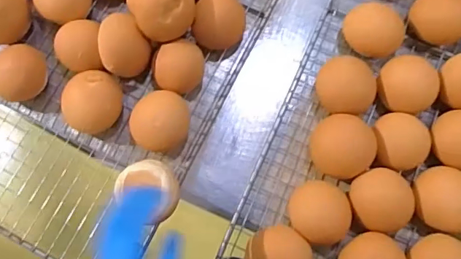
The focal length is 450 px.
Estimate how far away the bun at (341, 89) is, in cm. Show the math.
Endpoints: (314, 85), (376, 85)
Physical size ≈ 8.6 cm
Apparent size = 376 − 314 = 62 px
Distance from the camera = focal length × physical size / apparent size = 450 × 8.6 / 62 = 62.4 cm
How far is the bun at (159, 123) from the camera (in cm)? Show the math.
Endpoints: (161, 90), (161, 154)
Physical size ≈ 8.7 cm
Apparent size = 154 − 90 = 64 px
Distance from the camera = focal length × physical size / apparent size = 450 × 8.7 / 64 = 61.2 cm
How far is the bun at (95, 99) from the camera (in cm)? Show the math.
Endpoints: (92, 70), (92, 136)
Physical size ≈ 9.0 cm
Apparent size = 136 − 70 = 66 px
Distance from the camera = focal length × physical size / apparent size = 450 × 9.0 / 66 = 61.4 cm
